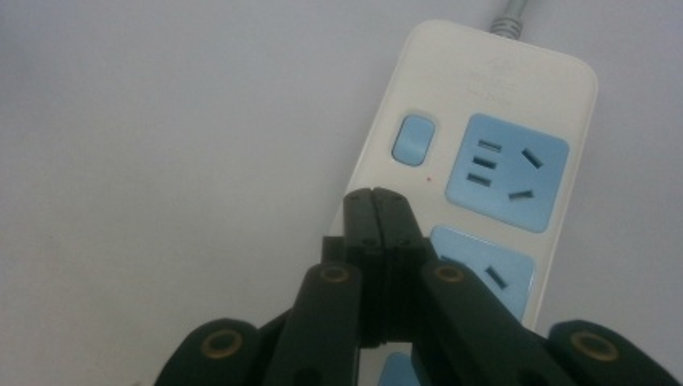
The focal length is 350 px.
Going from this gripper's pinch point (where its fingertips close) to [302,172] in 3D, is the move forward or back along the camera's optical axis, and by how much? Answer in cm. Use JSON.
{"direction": "forward", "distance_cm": 4.1}

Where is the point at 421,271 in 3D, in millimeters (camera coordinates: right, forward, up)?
(17, 72, -16)

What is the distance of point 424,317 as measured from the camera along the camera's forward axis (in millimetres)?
69

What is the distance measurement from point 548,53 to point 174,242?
16.6cm

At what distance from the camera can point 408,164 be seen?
0.121 metres

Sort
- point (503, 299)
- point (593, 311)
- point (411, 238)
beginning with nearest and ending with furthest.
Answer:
point (411, 238)
point (503, 299)
point (593, 311)

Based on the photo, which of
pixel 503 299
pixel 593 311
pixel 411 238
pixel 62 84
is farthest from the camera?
pixel 62 84

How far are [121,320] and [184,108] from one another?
97mm

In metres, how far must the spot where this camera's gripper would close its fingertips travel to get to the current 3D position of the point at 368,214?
0.025

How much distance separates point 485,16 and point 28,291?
0.784 feet

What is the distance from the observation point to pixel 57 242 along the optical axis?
0.505 ft

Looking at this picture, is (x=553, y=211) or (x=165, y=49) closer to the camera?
(x=553, y=211)

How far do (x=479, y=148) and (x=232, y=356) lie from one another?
0.101m

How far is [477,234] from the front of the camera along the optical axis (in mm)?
114

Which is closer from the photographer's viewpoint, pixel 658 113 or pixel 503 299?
pixel 503 299

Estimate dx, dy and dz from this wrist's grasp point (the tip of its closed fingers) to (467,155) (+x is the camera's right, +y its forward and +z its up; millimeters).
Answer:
(35, 8, 19)

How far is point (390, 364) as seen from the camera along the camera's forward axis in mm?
107

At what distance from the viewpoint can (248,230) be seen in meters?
0.149

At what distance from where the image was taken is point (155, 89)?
0.549 feet

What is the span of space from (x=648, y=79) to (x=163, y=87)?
22.0cm

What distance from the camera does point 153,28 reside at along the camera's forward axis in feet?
0.573

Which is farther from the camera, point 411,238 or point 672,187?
point 672,187

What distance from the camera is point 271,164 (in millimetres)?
155

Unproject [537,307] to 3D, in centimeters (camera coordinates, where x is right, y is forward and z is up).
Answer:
(6.1, 10.8, -3.6)

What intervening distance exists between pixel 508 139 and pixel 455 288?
2.93 inches

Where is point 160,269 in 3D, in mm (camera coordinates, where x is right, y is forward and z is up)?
(-77, 148, -33)

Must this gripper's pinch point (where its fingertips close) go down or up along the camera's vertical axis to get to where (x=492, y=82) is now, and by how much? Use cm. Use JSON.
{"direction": "up", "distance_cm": 4.6}
